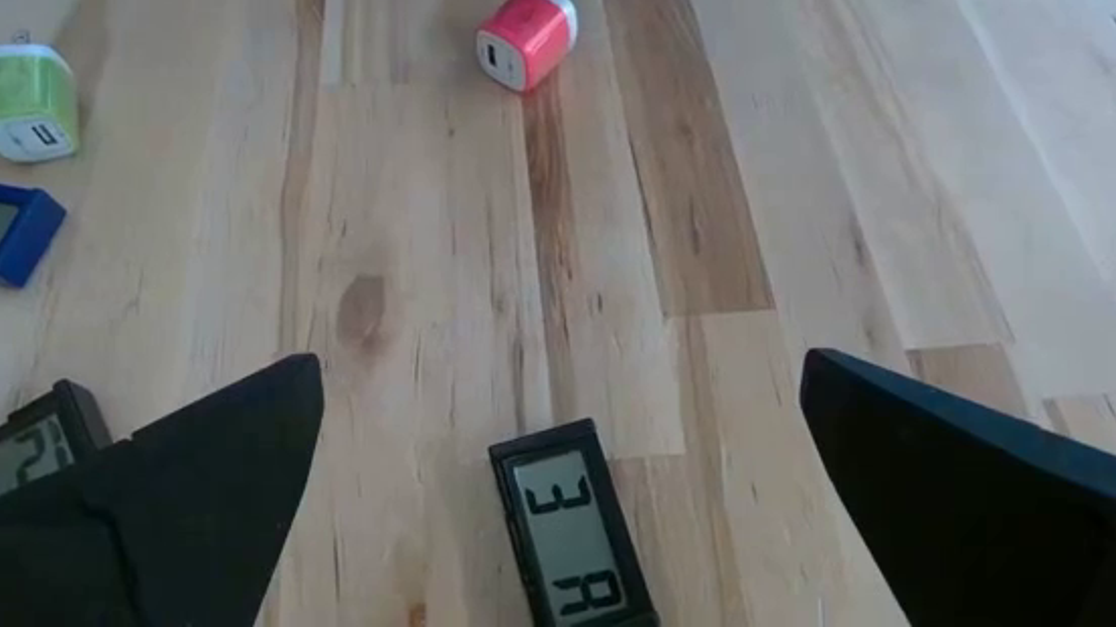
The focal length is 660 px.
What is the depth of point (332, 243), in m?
0.252
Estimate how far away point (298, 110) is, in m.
0.280
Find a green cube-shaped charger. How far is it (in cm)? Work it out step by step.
Pixel: (23, 102)
Opposite edges: (21, 41), (29, 162)
Apparent size = √((29 − 21)² + (162 − 41)²) = 121 px
Physical size ≈ 4.6 cm
Distance from the camera = focal length × physical size / apparent size = 660 × 4.6 / 121 = 25.1 cm
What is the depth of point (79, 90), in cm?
28.1
